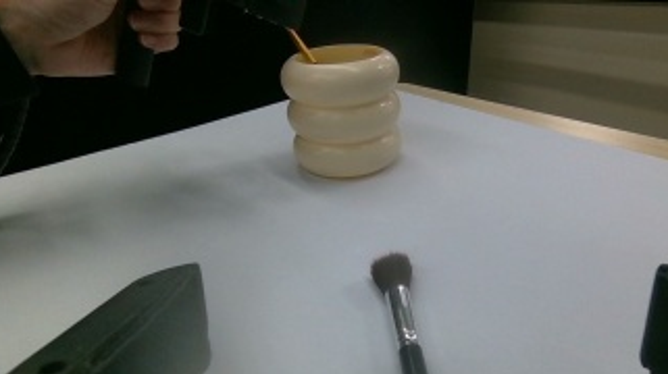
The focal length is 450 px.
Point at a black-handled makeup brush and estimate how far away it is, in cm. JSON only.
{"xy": [392, 269], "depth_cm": 26.9}
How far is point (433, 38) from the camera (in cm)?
128.8
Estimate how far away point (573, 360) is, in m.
0.22
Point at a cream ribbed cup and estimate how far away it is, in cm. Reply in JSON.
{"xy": [344, 109], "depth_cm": 36.9}
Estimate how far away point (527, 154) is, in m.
0.43
